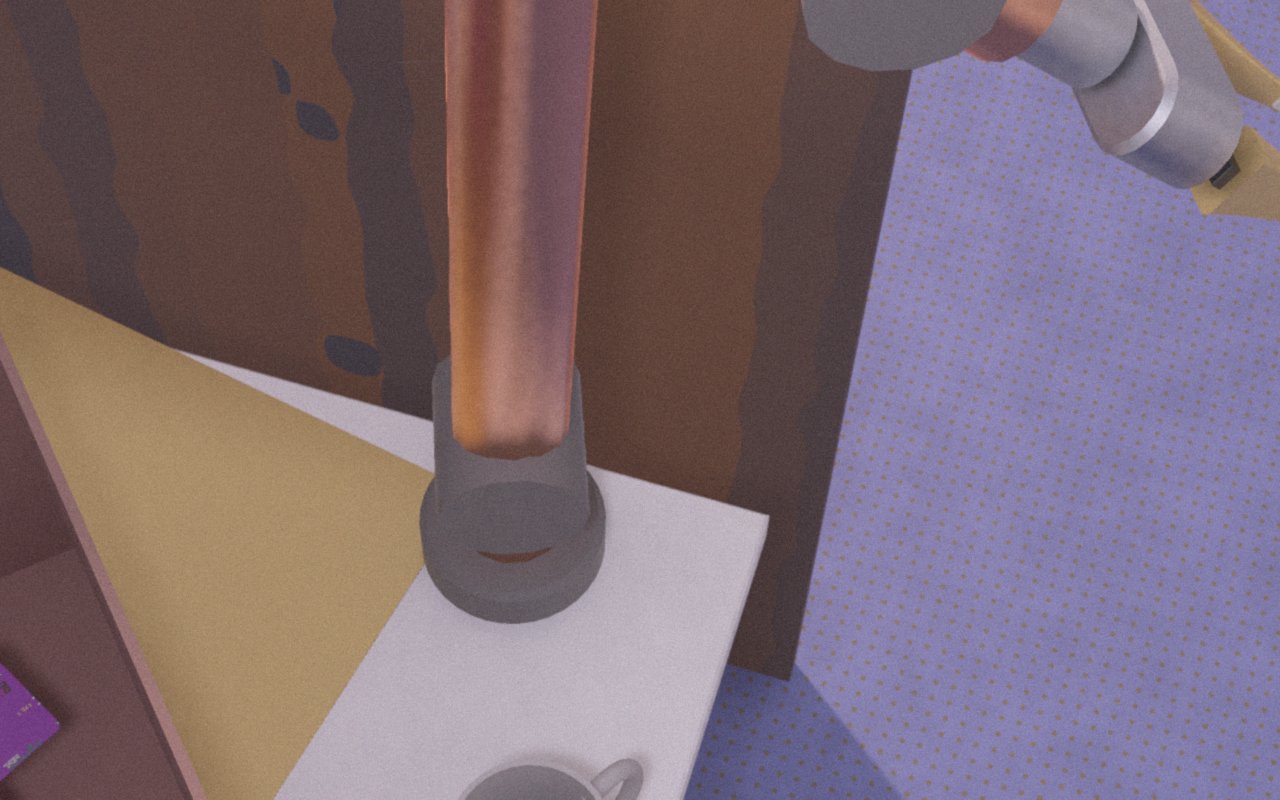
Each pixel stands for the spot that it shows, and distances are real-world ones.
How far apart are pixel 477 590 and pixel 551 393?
172 millimetres

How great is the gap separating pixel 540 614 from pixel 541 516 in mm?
99

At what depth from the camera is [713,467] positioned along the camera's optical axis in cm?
173.7

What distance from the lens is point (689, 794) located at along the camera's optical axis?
6.407 feet

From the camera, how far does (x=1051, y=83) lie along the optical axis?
237.2 centimetres

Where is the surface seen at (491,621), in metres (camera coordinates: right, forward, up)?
(-0.082, 1.253, -0.122)

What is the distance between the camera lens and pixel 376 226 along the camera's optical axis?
5.243 ft

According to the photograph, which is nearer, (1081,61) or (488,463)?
(1081,61)

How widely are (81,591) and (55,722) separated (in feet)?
0.572

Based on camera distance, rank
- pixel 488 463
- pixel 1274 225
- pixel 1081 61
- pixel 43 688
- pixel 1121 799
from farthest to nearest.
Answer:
pixel 1274 225, pixel 1121 799, pixel 43 688, pixel 488 463, pixel 1081 61

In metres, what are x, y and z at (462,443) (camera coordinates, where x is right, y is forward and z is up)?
(-0.090, 1.151, -0.022)

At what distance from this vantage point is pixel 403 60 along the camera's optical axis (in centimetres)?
143.0

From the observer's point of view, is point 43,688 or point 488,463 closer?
point 488,463

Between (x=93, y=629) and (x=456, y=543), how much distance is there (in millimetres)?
217

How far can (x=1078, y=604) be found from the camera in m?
2.057

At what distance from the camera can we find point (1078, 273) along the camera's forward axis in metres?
2.247

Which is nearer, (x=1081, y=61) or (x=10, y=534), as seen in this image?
(x=1081, y=61)

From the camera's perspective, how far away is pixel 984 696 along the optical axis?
2008 mm

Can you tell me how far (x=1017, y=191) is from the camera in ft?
7.538

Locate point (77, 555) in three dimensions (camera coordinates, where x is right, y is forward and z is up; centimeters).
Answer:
(-31.3, 126.9, -8.6)

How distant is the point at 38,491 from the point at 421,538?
0.205 m

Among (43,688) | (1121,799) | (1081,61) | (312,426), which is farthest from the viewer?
(1121,799)

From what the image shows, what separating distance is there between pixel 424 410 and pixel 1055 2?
3.186 ft
